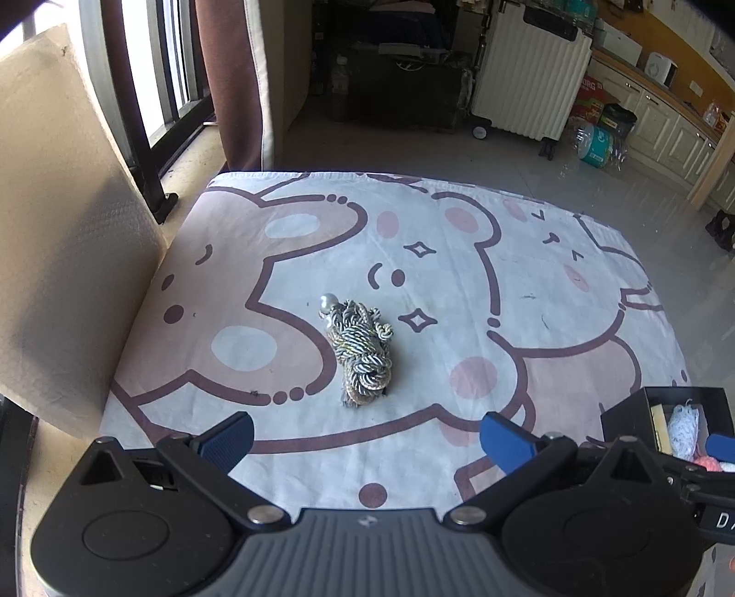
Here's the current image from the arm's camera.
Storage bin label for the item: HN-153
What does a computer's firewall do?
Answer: It monitors network traffic and blocks connections that its rules do not allow.
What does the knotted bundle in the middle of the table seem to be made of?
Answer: Twisted rope or cord
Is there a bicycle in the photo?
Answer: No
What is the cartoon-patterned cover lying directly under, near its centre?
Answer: A knotted bundle of cord
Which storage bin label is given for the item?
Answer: HN-153
Pixel 204,380 is how far from the camera?
Answer: Maybe 0.284 meters.
